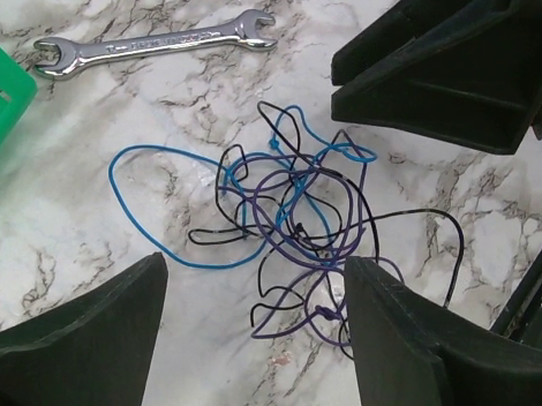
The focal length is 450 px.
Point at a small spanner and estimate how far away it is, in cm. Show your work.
Location: (240, 30)
Edge pixels: (58, 58), (256, 30)
Size in pixels = √((256 - 58)² + (58 - 30)²) = 200 px
Real size ≈ 12.2 cm
Distance from the camera = focal length × real size / size in pixels = 450 × 12.2 / 200 = 27.4 cm
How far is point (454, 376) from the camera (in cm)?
6.5
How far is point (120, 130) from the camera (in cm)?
25.3
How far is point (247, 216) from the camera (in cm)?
26.3
